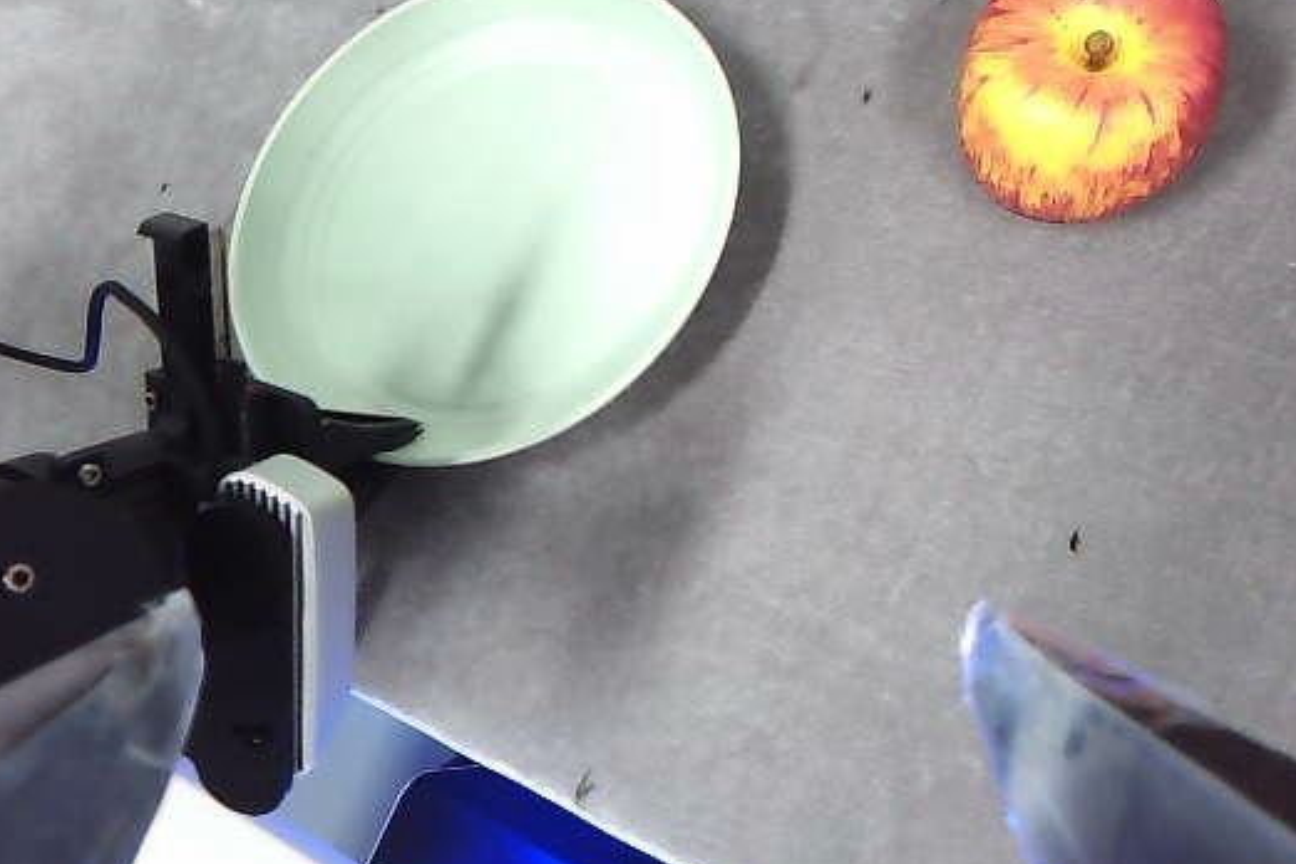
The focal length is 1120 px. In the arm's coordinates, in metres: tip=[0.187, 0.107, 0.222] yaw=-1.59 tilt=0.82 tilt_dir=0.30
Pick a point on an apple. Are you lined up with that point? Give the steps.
Apple: at (1093, 73)
Spot straight below the gripper: (821, 787)
Offset right in the image ≈ 0.092 m
Offset up in the image ≈ 0.172 m
Image right, in the arm's axes = (cos(yaw), sin(yaw)) = (cos(-1.59), sin(-1.59)) = (-0.019, -1.000)
Image up, in the arm's axes = (-sin(yaw), cos(yaw)) = (1.000, -0.019)
Move = offset right × image right + offset up × image up = 0.092 × (-0.019, -1.000) + 0.172 × (1.000, -0.019) = (0.170, -0.095) m
Goal = tip + move = (0.187, 0.107) + (0.170, -0.095) = (0.357, 0.012) m
Distance to move = √(0.170² + (-0.095)²) = 0.195 m
Lined up (within 0.02 m)? 0.195 ≥ 0.02, so no
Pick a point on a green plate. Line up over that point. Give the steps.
Green plate: at (497, 202)
Spot straight below the gripper: (821, 787)
Offset right in the image ≈ -0.107 m
Offset up in the image ≈ 0.214 m
Image right, in the arm's axes = (cos(yaw), sin(yaw)) = (cos(-1.59), sin(-1.59)) = (-0.019, -1.000)
Image up, in the arm's axes = (-sin(yaw), cos(yaw)) = (1.000, -0.019)
Move = offset right × image right + offset up × image up = -0.107 × (-0.019, -1.000) + 0.214 × (1.000, -0.019) = (0.216, 0.103) m
Goal = tip + move = (0.187, 0.107) + (0.216, 0.103) = (0.403, 0.210) m
Distance to move = √(0.216² + 0.103²) = 0.239 m
Already lined up (within 0.02 m)? 0.239 ≥ 0.02, so no
